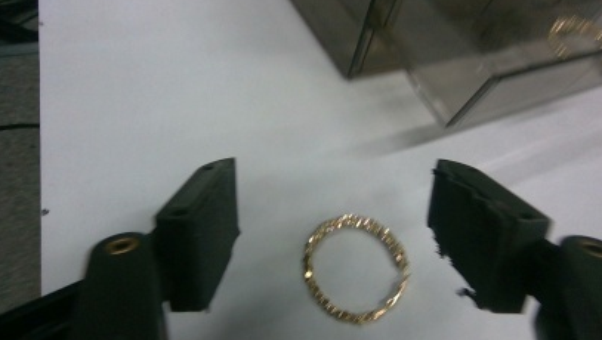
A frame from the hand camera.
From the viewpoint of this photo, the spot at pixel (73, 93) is 162 mm away.
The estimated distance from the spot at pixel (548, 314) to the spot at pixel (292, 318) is 81 mm.
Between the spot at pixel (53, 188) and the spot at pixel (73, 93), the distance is 56 mm.
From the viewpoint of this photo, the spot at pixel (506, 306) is 71 mm away.
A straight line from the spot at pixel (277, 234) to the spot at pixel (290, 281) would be 20 mm long.
